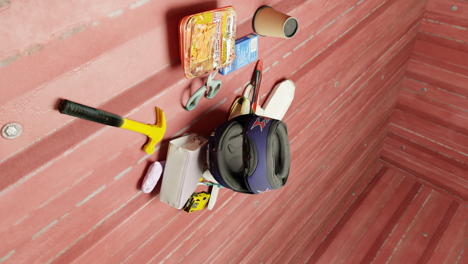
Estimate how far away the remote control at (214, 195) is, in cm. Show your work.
Edges: (216, 184), (210, 210)
Actual size parallel to the image plane ≈ 10.1 cm
Size in pixels = sqrt((216 - 210)^2 + (210 - 184)^2) = 27 px
Focal length ≈ 340 px
Distance = focal length * actual size / size in pixels = 340 * 10.1 / 27 = 127.2 cm
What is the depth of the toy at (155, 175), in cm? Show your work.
Edges: (162, 161), (146, 193)
Actual size parallel to the image plane ≈ 10.7 cm
Size in pixels = sqrt((162 - 146)^2 + (193 - 161)^2) = 36 px
Distance = focal length * actual size / size in pixels = 340 * 10.7 / 36 = 101.1 cm
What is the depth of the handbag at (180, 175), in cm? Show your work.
Edges: (192, 132), (177, 208)
Actual size parallel to the image plane ≈ 23.9 cm
Size in pixels = sqrt((192 - 177)^2 + (208 - 132)^2) = 77 px
Distance = focal length * actual size / size in pixels = 340 * 23.9 / 77 = 105.5 cm
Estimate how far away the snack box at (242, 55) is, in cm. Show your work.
Edges: (218, 72), (258, 35)
Actual size parallel to the image plane ≈ 16.7 cm
Size in pixels = sqrt((258 - 218)^2 + (72 - 35)^2) = 54 px
Distance = focal length * actual size / size in pixels = 340 * 16.7 / 54 = 105.1 cm
